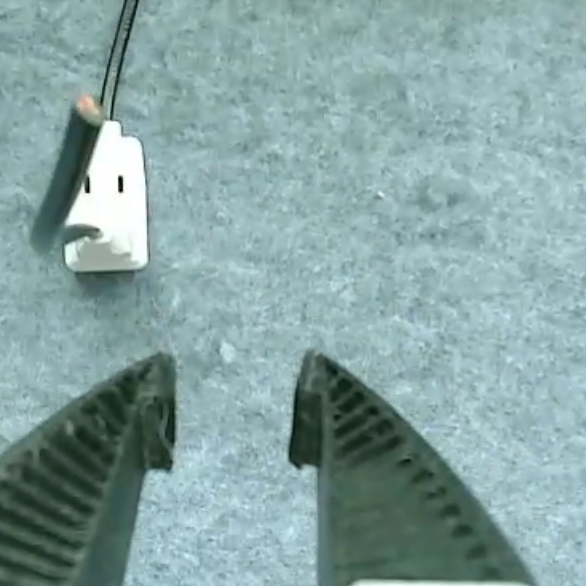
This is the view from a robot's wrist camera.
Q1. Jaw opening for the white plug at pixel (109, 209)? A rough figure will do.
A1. That'd be about 24 millimetres.

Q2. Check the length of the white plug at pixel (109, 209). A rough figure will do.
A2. Somewhere around 56 millimetres.

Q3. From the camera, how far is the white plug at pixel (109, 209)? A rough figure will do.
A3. 257 millimetres, roughly.

